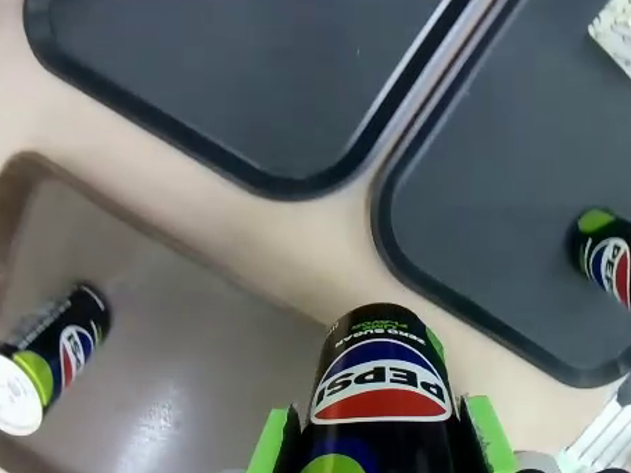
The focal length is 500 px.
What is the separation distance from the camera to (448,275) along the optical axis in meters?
0.336

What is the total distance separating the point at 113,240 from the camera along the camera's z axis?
32.8 centimetres

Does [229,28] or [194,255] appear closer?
[229,28]

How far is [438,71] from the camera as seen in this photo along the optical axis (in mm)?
301

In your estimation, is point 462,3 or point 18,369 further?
point 462,3

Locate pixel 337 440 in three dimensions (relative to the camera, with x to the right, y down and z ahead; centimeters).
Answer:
(0.5, 4.9, 11.5)

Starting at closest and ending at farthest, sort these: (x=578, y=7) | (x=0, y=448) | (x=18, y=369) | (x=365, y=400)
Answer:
(x=365, y=400) → (x=18, y=369) → (x=578, y=7) → (x=0, y=448)

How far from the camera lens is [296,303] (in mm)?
342

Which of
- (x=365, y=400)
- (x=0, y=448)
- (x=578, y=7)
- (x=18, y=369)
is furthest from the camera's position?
(x=0, y=448)

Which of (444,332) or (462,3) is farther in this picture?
(444,332)

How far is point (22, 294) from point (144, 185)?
13.6cm

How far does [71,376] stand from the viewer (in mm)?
272

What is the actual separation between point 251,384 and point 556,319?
234 mm

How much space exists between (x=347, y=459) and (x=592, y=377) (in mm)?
336

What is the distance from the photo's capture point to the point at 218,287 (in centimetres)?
33.6

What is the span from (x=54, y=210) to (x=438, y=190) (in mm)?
264

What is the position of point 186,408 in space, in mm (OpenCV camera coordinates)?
(-101, 130, 362)

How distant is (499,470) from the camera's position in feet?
0.317

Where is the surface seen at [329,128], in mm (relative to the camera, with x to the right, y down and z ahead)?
(8, -68, 310)

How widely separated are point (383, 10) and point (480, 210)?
0.145 meters

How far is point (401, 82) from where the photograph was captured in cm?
30.3

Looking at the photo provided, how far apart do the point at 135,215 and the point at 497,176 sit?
0.243 metres

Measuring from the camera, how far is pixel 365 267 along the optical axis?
13.22 inches
